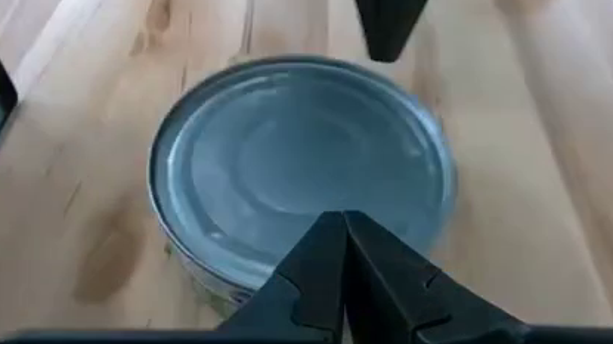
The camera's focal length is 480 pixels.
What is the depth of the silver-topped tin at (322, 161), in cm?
13.3
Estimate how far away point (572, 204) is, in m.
0.167
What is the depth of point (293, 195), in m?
0.129
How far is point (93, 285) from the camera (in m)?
0.141
